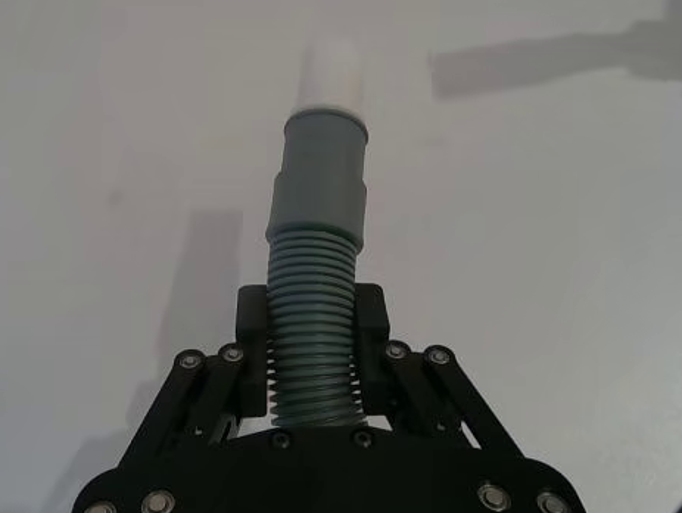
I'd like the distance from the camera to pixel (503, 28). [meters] 0.281 meters.
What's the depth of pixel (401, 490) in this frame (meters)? 0.104 meters.
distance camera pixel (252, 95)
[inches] 11.0 inches.
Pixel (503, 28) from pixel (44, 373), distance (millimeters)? 261 millimeters.
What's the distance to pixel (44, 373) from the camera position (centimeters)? 23.4 centimeters.
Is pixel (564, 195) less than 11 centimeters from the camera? Nope.
